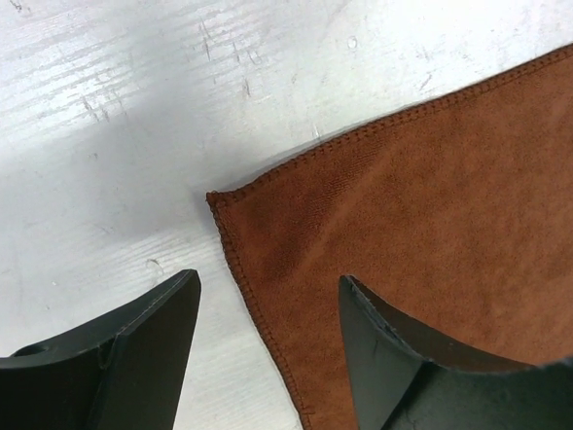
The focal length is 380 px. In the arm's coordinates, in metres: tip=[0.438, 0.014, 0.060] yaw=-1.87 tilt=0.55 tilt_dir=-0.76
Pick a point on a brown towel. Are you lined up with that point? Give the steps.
Brown towel: at (453, 201)
Spot straight below the gripper: (247, 239)
Offset right in the picture ≈ 0.117 m
Offset up in the picture ≈ 0.011 m
Picture right, in the arm's axes = (cos(yaw), sin(yaw)) = (cos(-1.87), sin(-1.87)) = (-0.295, -0.956)
Picture up, in the arm's axes = (-sin(yaw), cos(yaw)) = (0.956, -0.295)
Move = offset right × picture right + offset up × picture up = 0.117 × (-0.295, -0.956) + 0.011 × (0.956, -0.295) = (-0.024, -0.115) m
Goal = tip + move = (0.438, 0.014) + (-0.024, -0.115) = (0.414, -0.101) m
Length of the move = √((-0.024)² + (-0.115)²) = 0.117 m
Lined up (within 0.02 m)? 0.117 ≥ 0.02, so no
